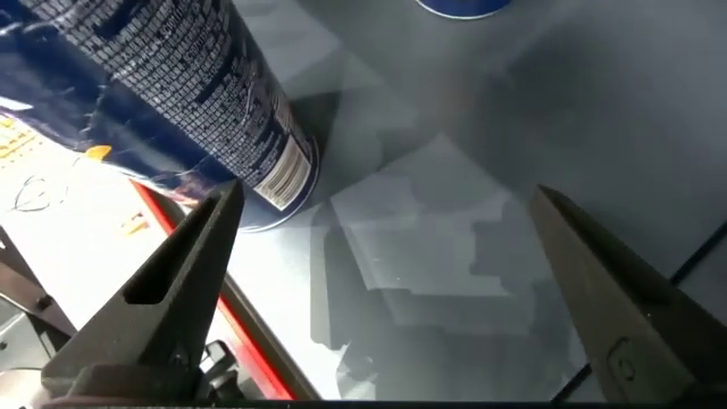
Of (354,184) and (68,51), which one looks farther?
(354,184)

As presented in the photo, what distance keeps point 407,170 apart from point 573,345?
0.365 feet

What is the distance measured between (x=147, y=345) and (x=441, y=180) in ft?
0.50

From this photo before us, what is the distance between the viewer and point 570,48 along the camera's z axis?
8.18 inches

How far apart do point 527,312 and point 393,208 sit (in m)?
0.08

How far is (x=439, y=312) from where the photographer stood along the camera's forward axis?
174 mm

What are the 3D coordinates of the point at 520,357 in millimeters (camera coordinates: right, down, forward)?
(71, 69, 165)

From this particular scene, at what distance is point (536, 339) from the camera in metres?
0.17

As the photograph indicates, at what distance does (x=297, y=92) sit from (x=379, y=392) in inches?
6.41

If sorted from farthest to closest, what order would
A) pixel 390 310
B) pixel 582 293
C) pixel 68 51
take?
1. pixel 390 310
2. pixel 582 293
3. pixel 68 51

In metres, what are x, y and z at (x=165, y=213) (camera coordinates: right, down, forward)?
(-0.102, 0.005, 0.194)

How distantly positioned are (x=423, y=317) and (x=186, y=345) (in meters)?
0.12

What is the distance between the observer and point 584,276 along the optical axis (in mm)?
92

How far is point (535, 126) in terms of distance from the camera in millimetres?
197

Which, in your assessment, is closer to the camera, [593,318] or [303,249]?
[593,318]

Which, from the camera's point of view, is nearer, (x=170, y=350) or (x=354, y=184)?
(x=170, y=350)

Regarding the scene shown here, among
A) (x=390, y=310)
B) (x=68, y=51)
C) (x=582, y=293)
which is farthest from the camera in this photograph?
(x=390, y=310)

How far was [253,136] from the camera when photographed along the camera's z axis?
12.8 cm

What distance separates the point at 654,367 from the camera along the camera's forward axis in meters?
0.07

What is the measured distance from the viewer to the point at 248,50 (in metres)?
0.11

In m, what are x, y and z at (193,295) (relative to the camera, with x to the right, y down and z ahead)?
(-0.039, 0.022, 0.086)

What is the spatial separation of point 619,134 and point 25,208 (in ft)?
1.05

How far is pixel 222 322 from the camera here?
0.594ft
